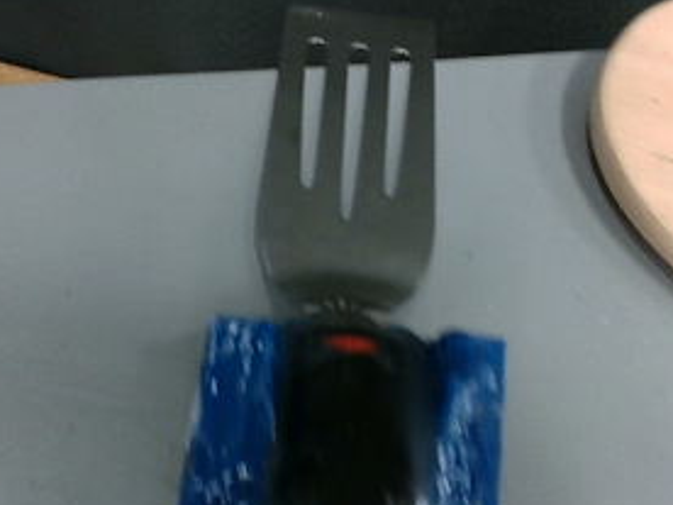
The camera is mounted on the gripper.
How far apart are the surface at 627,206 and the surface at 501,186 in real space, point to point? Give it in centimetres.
3.1 cm
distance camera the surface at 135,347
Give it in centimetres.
16.3 cm
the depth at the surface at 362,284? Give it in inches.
6.7 in
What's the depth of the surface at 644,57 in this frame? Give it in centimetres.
19.7 cm
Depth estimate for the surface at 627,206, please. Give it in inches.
7.1 in
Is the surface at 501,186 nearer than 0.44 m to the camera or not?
yes
